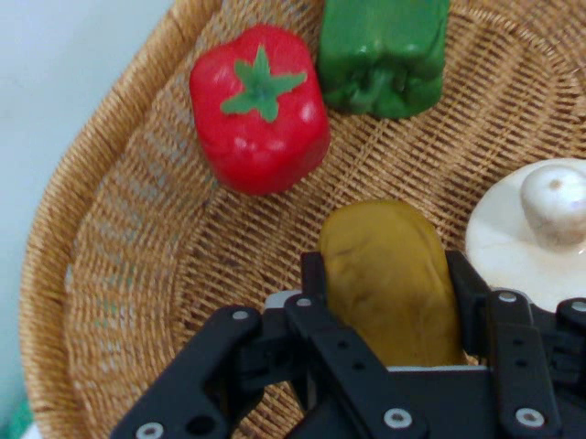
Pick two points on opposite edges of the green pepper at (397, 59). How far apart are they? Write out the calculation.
Actual size ≈ 6.0 cm
Edges: (317, 59), (444, 59)
Apparent size = 444 - 317 = 127 px
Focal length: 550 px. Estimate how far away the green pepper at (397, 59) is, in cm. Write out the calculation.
Depth = focal length · actual size / apparent size = 550 · 6.0 / 127 = 26.0 cm
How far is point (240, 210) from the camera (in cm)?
31.5
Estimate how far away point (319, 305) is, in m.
0.144
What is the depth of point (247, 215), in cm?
31.3
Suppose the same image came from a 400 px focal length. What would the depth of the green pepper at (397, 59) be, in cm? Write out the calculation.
Depth = focal length · actual size / apparent size = 400 · 6.0 / 127 = 18.9 cm
